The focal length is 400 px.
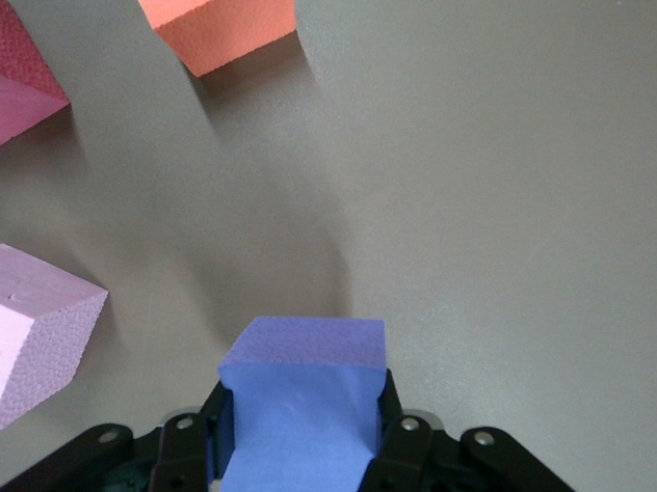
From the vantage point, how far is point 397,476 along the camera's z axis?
0.281 feet

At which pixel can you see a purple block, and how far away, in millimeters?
(304, 397), 131 millimeters

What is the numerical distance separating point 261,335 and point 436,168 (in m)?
0.13

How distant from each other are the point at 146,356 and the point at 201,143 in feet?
0.41

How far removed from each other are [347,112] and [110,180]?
0.14m

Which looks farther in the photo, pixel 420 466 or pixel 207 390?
pixel 207 390

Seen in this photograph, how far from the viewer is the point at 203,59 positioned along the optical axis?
7.86 inches

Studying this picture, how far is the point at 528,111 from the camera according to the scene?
0.22 m

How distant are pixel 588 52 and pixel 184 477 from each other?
0.27m

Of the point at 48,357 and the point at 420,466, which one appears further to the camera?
the point at 48,357

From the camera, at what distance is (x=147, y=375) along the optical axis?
0.23 meters

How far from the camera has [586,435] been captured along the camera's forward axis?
0.24 meters

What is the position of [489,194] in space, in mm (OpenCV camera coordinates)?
(90, -29, 224)

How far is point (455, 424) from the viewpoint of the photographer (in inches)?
9.32

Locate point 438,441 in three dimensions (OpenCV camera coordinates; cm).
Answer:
(3.1, 5.6, 11.3)

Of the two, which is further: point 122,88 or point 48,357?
point 122,88

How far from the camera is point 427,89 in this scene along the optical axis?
0.22 meters

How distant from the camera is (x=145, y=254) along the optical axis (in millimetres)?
225
